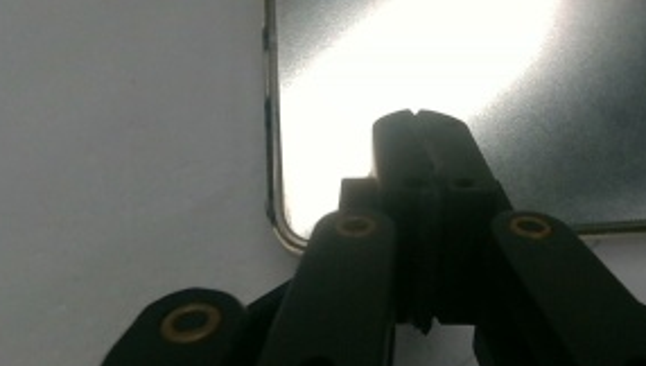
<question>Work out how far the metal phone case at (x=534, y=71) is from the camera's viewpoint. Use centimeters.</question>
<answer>~11.7 centimeters</answer>
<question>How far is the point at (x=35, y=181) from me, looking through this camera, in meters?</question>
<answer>~0.111 meters</answer>
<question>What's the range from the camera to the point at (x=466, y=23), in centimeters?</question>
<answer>~12.0 centimeters</answer>
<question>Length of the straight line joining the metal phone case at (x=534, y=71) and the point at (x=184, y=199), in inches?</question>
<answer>~3.5 inches</answer>
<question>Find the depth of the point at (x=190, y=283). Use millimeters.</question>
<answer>~106 millimeters</answer>
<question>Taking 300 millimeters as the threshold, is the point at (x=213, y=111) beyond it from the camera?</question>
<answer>No</answer>
